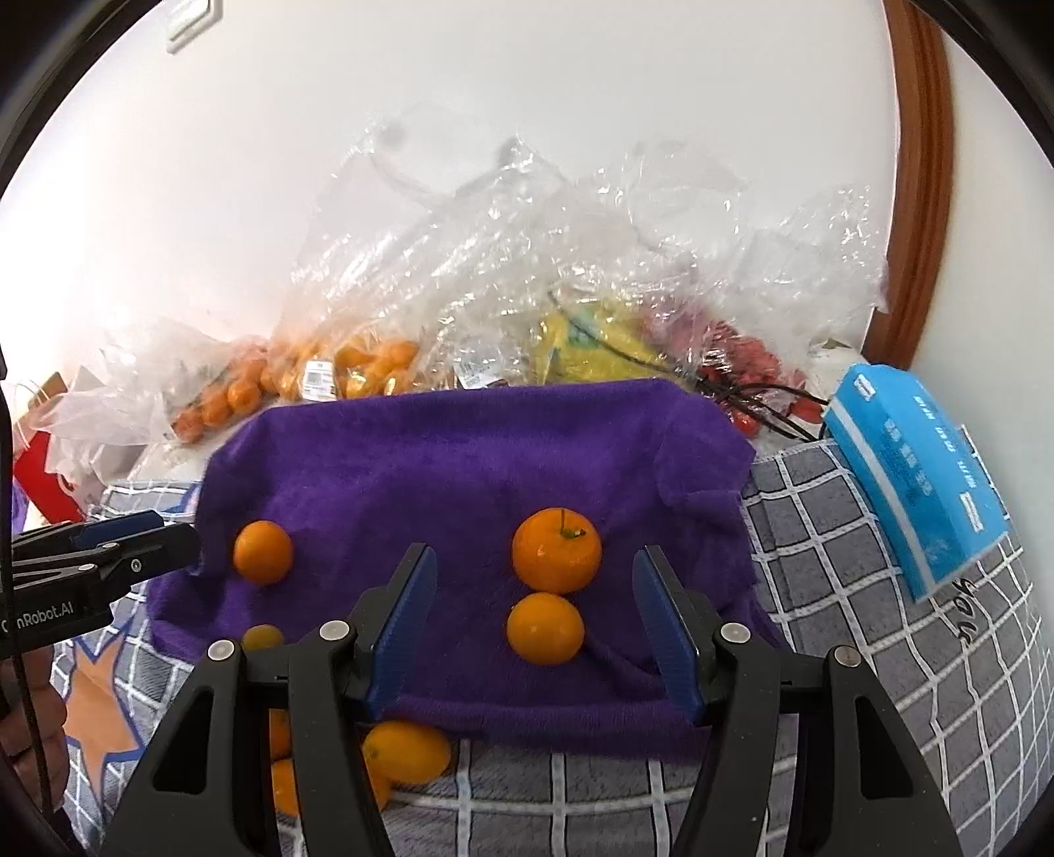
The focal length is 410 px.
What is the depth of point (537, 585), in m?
0.184
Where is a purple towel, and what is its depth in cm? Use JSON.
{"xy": [360, 480], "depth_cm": 26.9}
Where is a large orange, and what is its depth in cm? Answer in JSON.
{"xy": [554, 546], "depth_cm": 18.1}
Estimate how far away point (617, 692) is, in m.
0.156
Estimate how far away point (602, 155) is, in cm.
29.1
